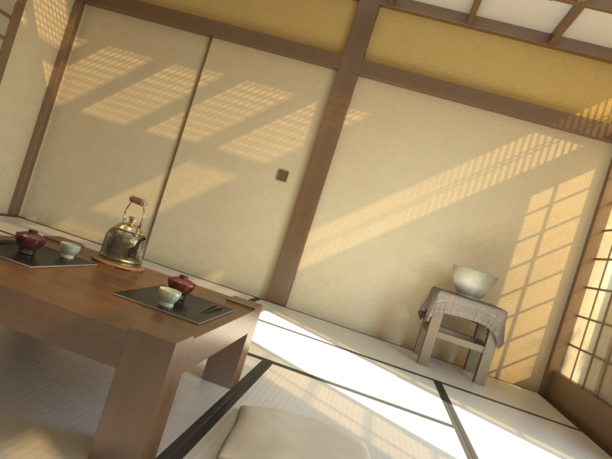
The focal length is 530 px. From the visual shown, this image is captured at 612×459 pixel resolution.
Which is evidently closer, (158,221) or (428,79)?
(428,79)

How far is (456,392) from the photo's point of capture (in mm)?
3480

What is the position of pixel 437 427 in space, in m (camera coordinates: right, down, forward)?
(0.63, 0.95, 2.55)

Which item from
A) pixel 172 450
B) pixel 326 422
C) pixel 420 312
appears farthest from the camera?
pixel 420 312

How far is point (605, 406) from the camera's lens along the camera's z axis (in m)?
3.46

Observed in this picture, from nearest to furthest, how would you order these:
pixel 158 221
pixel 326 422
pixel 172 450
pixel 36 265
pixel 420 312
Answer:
pixel 172 450 → pixel 36 265 → pixel 326 422 → pixel 420 312 → pixel 158 221

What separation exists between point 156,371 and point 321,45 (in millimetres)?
4214

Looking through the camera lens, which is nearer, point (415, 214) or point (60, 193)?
point (415, 214)

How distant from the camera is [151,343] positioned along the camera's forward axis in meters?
1.32

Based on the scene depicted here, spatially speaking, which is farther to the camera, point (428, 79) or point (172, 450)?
point (428, 79)

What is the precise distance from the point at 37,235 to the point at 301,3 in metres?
3.92

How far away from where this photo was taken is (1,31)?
14.3 feet

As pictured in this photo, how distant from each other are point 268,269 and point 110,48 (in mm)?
2715

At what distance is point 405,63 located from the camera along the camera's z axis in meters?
4.84

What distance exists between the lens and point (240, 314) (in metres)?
1.99

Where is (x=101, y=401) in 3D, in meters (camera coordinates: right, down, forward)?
(-0.65, 0.55, 1.69)

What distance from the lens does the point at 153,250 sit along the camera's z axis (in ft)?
16.7

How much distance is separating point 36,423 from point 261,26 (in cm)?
437

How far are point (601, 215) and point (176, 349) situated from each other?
4255 millimetres

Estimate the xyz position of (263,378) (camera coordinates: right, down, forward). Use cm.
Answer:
(-20, 69, 247)

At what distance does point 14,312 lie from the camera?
1.38 metres

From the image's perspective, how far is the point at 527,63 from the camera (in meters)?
4.69

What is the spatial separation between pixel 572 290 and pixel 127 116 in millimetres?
4389
